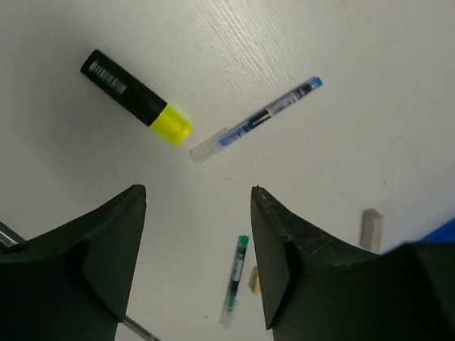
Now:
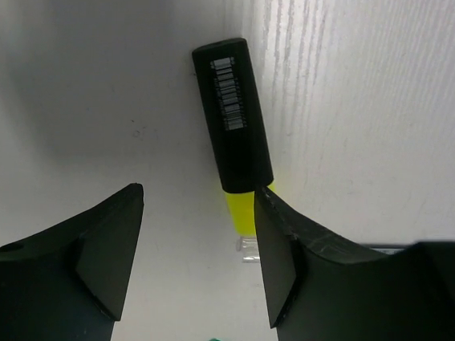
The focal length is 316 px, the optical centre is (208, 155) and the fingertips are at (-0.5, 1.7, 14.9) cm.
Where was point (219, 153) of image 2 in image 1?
[130, 108]
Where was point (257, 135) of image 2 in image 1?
[140, 88]
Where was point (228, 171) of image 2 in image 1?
[140, 113]
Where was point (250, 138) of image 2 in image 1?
[136, 90]
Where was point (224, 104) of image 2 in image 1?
[109, 83]
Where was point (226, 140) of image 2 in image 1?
[125, 98]
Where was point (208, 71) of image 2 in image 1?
[90, 73]
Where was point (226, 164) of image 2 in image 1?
[136, 110]
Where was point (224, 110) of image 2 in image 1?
[111, 85]
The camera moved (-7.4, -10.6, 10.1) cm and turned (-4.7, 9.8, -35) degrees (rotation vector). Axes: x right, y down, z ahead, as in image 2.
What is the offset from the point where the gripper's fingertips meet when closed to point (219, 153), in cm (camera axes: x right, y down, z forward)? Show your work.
In image 1: (130, 108)
Lens distortion: small
With the camera's turn undone = (130, 108) rotated by (4.7, -9.8, 35) degrees = (124, 24)
Shift in y = 24 - 153 = -129 px
Pixels from centre = 24 - 155 = -131 px
Depth = (focal length × move down - pixels from centre × move ahead) / shift = (316 × (-10.6) - (-131) × 10.1) / (-129) = (-3349.6 - (-1323.1)) / (-129) = -2026.5 / (-129) = 15.7 cm
Right of the camera = (x - centre x) × depth / focal length = (219 - 208) × 15.7 / 316 = 0.5 cm
Down from the camera = (y - centre y) × depth / focal length = (153 - 155) × 15.7 / 316 = -0.1 cm
From the fingertips = (right, down, depth) - fingertips = (0.5, -0.1, 15.7) - (-0.5, 1.7, 14.9) = (1.0, -1.8, 0.8) cm
Between the fingers? no
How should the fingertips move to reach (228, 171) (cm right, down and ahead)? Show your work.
In image 1: (140, 113)
Lens distortion: small
With the camera's turn undone = (140, 113) rotated by (4.7, -9.8, 35) degrees = (130, 35)
Shift in y = 35 - 171 = -136 px
Pixels from centre = 35 - 155 = -120 px
Depth = (focal length × move down - pixels from centre × move ahead) / shift = (316 × (-10.6) - (-120) × 10.1) / (-136) = (-3349.6 - (-1212)) / (-136) = -2137.6 / (-136) = 15.7 cm
Right of the camera = (x - centre x) × depth / focal length = (228 - 208) × 15.7 / 316 = 1.0 cm
Down from the camera = (y - centre y) × depth / focal length = (171 - 155) × 15.7 / 316 = 0.8 cm
From the fingertips = (right, down, depth) - fingertips = (1.0, 0.8, 15.7) - (-0.5, 1.7, 14.9) = (1.5, -0.9, 0.8) cm
Between the fingers? maybe
